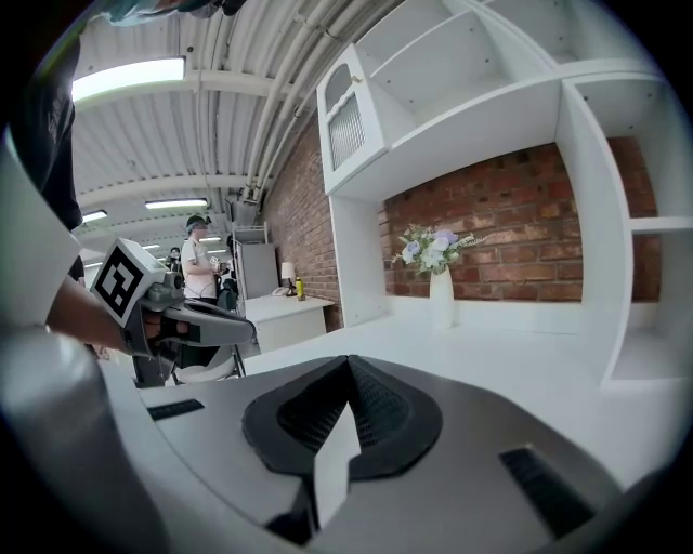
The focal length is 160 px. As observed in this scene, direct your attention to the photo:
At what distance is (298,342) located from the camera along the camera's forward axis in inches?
41.69

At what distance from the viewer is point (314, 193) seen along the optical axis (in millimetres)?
1320

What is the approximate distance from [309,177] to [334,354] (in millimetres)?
1506

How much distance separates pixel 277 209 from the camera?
89.77 inches

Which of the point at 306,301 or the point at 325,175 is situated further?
the point at 306,301

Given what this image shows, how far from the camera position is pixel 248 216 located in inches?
139.14

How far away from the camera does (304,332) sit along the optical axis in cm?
109.3

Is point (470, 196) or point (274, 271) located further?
point (274, 271)

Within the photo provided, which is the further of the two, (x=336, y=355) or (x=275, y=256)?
(x=275, y=256)

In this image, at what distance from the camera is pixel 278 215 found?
224.8 cm

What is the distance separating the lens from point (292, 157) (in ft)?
5.45

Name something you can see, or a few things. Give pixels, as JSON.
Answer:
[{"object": "person", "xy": [197, 265]}]

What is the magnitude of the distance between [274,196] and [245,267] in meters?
1.25

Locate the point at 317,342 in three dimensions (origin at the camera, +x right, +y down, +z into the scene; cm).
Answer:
(-9.9, 22.1, 50.6)

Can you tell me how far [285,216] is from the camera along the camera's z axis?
2.01 meters

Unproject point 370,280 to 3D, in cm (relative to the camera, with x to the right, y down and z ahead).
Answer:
(9.5, 2.4, 68.0)

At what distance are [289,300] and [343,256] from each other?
3.688 ft

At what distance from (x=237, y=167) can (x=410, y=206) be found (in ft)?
10.01
